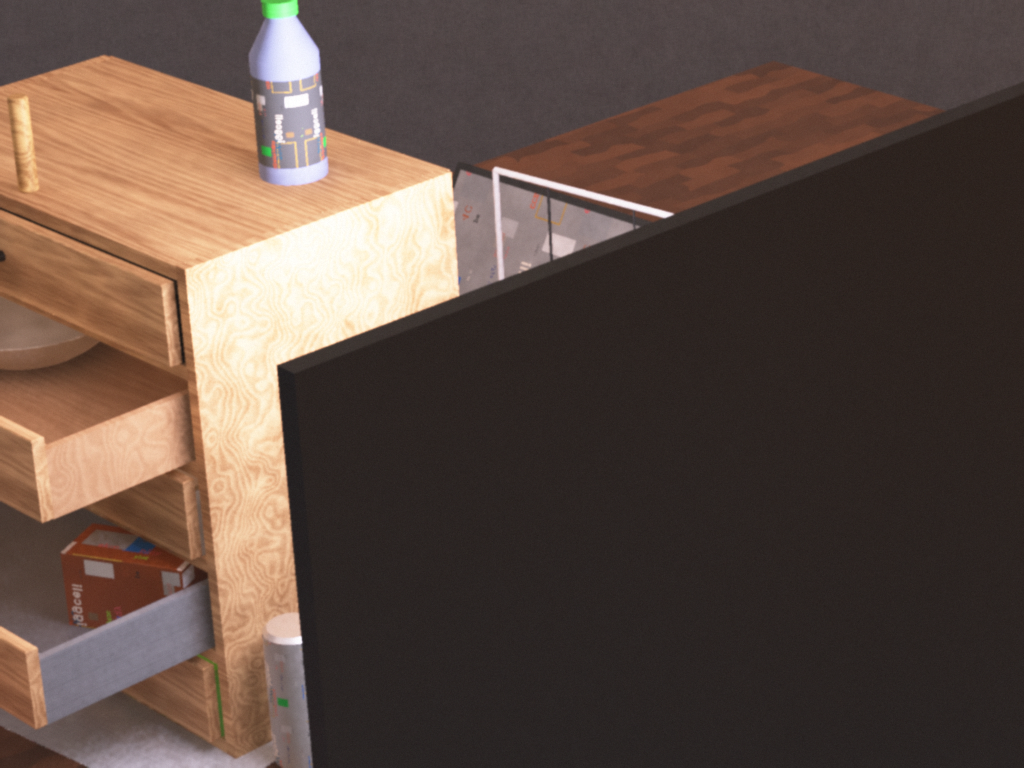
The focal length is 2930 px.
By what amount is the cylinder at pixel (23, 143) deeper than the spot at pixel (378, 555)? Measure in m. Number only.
0.49

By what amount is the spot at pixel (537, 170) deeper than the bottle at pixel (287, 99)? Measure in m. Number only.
1.36

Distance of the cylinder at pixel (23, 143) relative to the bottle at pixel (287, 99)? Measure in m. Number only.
0.23

